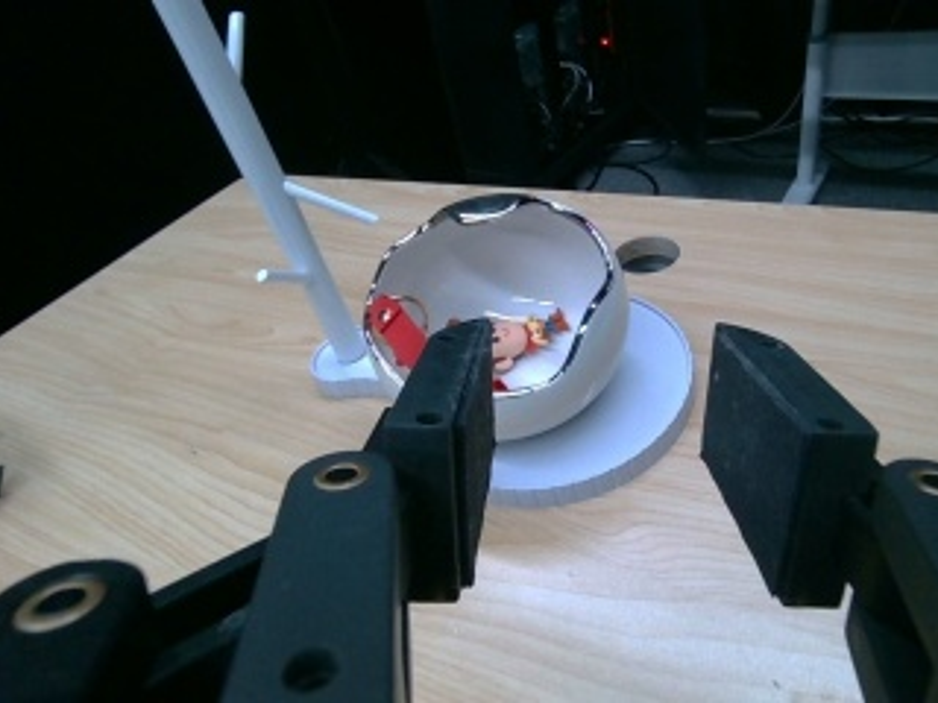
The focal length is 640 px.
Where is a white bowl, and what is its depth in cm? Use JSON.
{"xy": [505, 259], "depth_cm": 38.6}
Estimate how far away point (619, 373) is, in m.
0.367
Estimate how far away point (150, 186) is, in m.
1.139
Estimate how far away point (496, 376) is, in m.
0.370
